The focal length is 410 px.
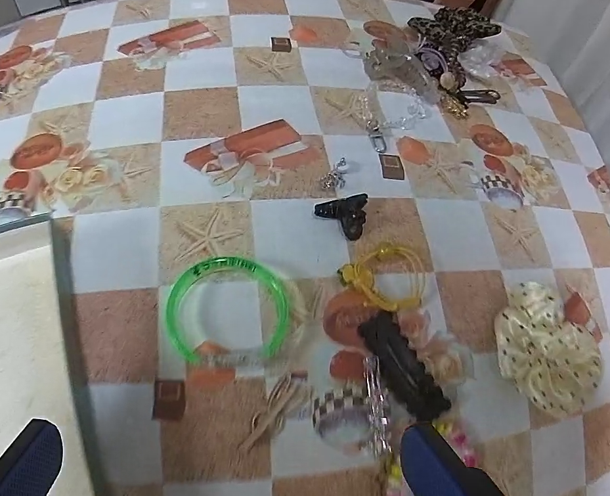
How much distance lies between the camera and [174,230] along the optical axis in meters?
0.28

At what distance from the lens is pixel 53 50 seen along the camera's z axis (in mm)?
351

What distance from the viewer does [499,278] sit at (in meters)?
0.30

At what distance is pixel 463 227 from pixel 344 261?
4.45 inches

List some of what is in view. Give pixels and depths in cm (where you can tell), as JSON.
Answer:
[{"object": "green bangle", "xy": [224, 310]}, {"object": "silver chain", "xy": [375, 403]}, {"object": "long black hair clip", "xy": [406, 366], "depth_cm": 25.2}]

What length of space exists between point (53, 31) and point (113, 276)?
344 mm

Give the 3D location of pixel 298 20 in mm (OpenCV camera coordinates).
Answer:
(4, -259, 410)

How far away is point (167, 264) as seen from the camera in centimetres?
26.3

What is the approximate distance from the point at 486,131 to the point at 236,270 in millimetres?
297

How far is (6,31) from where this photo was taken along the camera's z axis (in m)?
0.37

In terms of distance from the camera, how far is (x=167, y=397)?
225mm

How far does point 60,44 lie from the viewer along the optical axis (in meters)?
0.35

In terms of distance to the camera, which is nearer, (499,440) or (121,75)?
(499,440)

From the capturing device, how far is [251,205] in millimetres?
294

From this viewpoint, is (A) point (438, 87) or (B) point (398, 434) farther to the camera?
(A) point (438, 87)

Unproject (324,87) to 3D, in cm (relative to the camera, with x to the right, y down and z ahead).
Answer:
(2.3, -15.3, 36.6)

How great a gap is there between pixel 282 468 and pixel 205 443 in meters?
0.05

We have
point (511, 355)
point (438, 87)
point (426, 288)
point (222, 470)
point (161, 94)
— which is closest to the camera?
point (222, 470)
